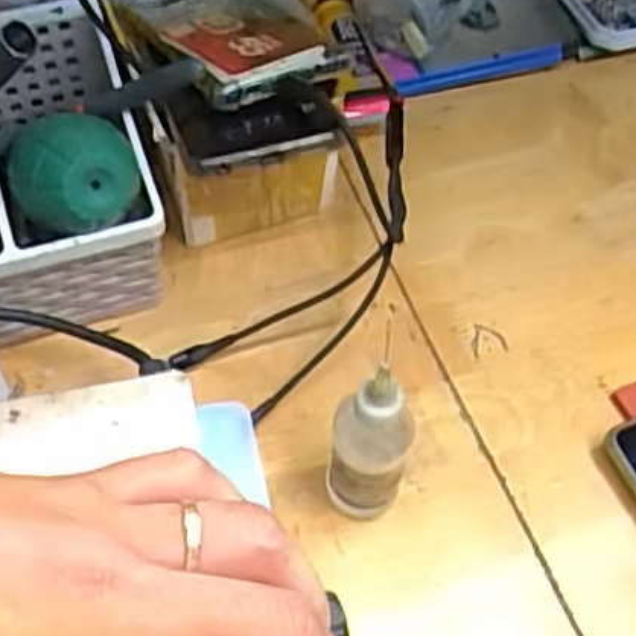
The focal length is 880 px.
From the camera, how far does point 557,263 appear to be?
0.505 meters

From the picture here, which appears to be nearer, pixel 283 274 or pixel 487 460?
pixel 487 460

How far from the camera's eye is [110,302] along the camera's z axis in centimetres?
46.4

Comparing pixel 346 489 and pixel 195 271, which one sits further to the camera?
pixel 195 271

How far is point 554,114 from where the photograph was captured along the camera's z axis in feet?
1.846

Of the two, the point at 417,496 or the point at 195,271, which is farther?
the point at 195,271

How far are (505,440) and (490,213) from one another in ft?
0.467

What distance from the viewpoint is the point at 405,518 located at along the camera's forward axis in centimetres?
42.3

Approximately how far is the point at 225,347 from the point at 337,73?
0.152 m

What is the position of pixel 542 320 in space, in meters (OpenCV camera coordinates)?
(0.122, 0.001, 0.486)

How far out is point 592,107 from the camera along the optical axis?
56.6 cm

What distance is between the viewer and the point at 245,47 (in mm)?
448

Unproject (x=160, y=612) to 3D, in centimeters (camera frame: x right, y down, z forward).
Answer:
(-3.4, 6.4, 19.5)

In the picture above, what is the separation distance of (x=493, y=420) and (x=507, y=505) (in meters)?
0.046

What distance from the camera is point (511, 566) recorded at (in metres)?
0.413

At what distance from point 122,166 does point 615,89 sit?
0.339 metres

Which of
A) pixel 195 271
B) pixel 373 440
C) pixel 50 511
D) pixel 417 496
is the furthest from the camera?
pixel 195 271

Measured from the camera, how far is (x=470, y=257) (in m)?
0.505

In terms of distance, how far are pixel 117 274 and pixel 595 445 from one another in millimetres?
253

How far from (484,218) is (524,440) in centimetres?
13.8

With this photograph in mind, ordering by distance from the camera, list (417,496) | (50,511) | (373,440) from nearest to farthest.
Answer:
(50,511)
(373,440)
(417,496)

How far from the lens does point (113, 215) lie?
0.404m

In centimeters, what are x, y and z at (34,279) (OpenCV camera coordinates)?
(-13.9, -1.9, 42.3)
